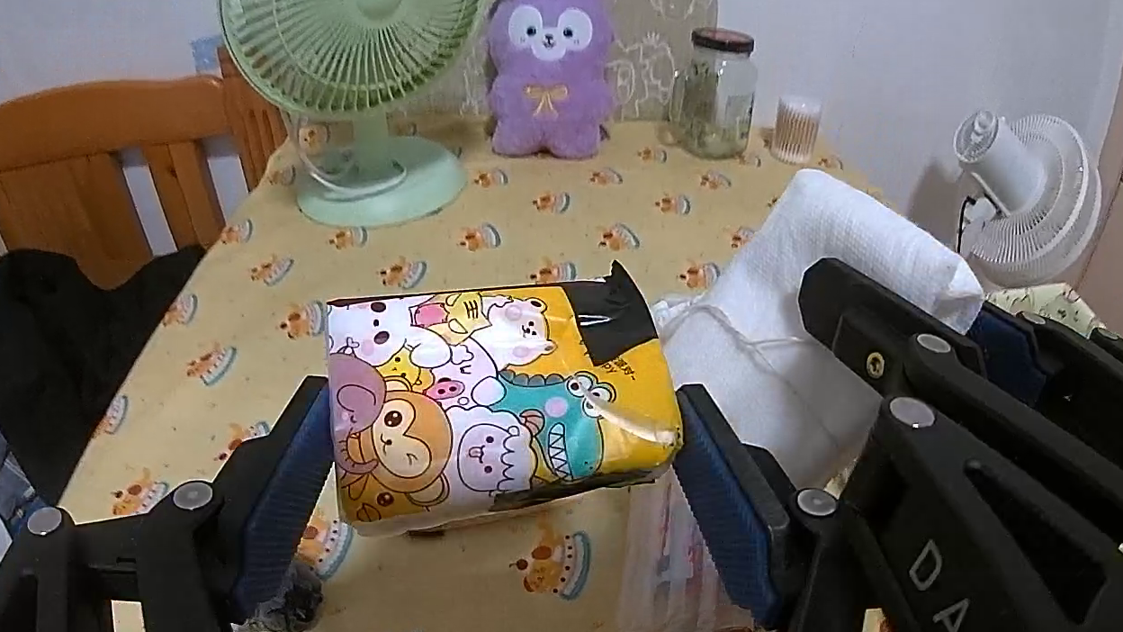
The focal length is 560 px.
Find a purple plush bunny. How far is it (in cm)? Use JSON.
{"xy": [551, 35], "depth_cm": 56.1}
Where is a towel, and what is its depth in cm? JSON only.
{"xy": [741, 340], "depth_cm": 13.2}
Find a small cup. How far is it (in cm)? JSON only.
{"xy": [796, 125], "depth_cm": 57.4}
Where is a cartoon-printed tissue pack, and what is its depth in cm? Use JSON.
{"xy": [466, 401], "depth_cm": 10.7}
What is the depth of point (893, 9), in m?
0.600
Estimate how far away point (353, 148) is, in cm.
54.9
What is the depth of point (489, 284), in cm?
41.8
